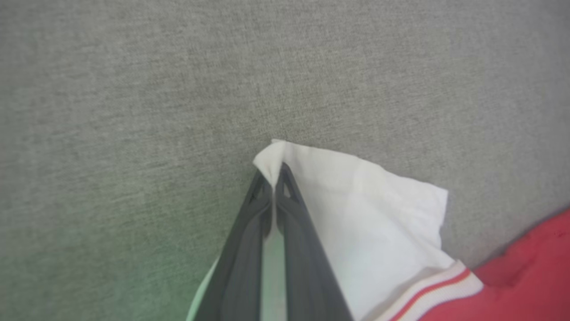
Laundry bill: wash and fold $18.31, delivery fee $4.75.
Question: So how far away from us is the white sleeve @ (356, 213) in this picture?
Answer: 0.109m

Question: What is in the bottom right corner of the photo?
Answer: It is a piece of red fabric.

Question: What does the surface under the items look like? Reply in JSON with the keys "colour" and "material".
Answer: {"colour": "grey", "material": "woven fabric"}

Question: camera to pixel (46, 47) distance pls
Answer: 0.090m

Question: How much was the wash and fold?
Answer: $18.31

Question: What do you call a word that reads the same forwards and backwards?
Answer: A word that reads the same in both directions is called a palindrome.

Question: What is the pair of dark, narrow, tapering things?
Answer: The gripper's fingers

